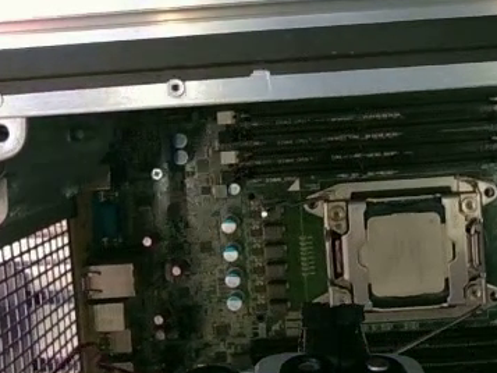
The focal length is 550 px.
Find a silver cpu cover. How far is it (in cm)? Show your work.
Location: (404, 245)
Opposite edges: (328, 255), (482, 245)
Size in the image = √((482 - 328)² + (255 - 245)²) = 154 px
Actual size ≈ 8.1 cm
Distance from the camera = focal length · actual size / size in the image = 550 · 8.1 / 154 = 28.9 cm
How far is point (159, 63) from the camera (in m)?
0.146
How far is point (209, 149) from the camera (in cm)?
29.6
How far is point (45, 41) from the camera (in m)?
0.323
